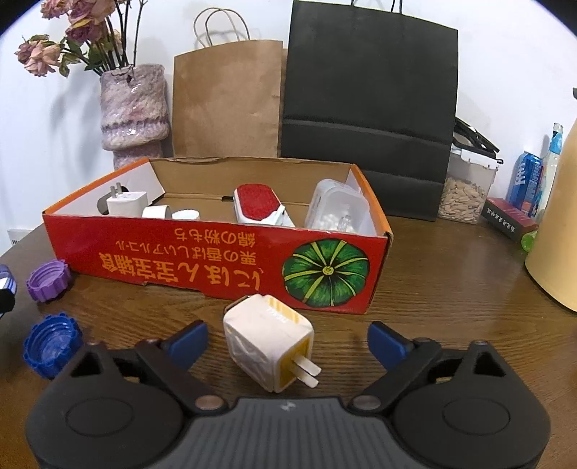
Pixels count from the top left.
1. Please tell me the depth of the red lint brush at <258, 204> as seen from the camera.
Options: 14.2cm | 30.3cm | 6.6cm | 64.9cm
30.3cm
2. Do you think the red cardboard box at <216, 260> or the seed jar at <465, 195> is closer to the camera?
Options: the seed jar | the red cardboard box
the red cardboard box
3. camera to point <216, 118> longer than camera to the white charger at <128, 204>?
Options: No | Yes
Yes
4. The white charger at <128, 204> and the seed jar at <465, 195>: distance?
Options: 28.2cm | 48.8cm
48.8cm
